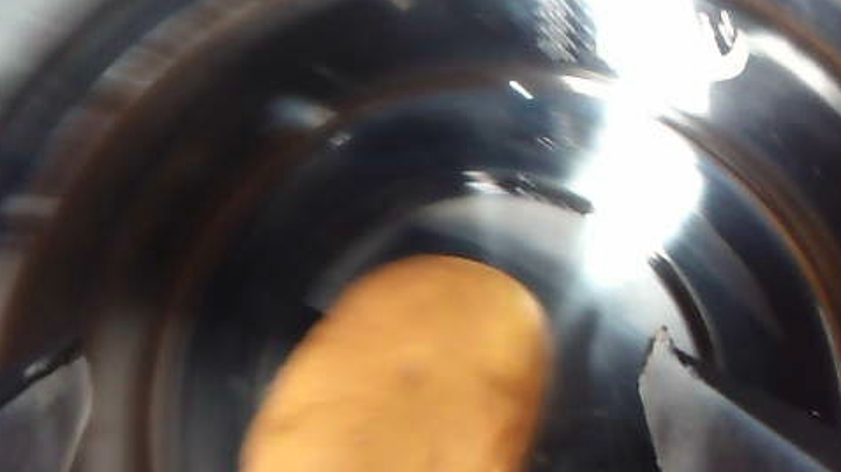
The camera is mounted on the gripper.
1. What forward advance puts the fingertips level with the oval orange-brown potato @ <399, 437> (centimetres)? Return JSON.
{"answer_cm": 2.2}
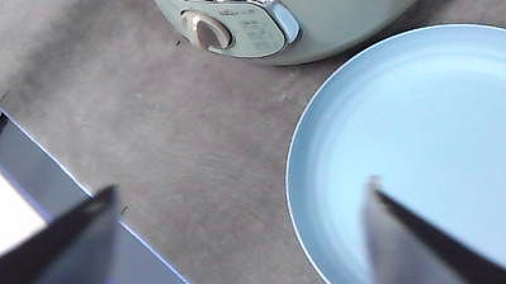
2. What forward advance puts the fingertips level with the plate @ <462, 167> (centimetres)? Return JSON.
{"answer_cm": 20.7}
